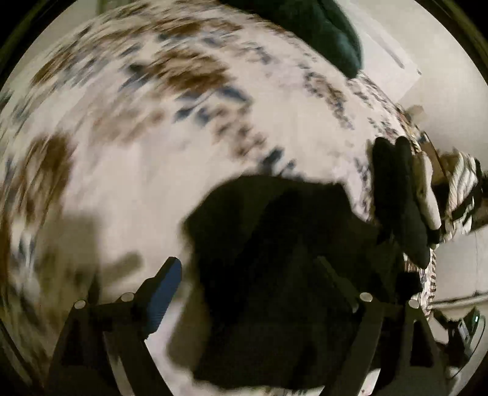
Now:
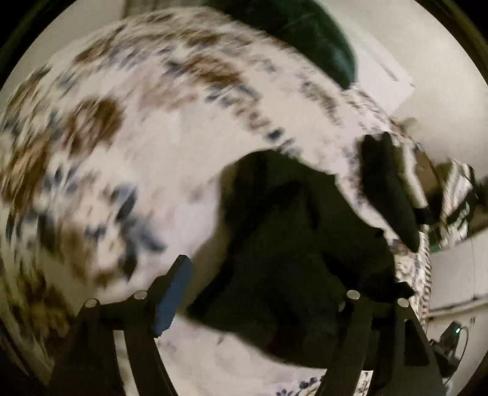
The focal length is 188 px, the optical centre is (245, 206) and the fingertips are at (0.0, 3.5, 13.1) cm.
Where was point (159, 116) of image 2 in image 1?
[113, 156]
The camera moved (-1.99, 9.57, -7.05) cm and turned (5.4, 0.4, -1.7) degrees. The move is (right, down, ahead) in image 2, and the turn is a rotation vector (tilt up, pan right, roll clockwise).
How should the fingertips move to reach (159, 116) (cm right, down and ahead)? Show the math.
In image 1: (113, 156)
Lens distortion: too large to triangulate
Depth ≈ 25.2 cm
Right of the camera ≈ -13.7 cm
Down from the camera ≈ -14.3 cm
Offset = (right, down, depth) − fingertips = (-13.7, -14.3, 25.2) − (0.0, 3.5, 13.1) = (-13.7, -17.8, 12.1) cm
Between the fingers? no
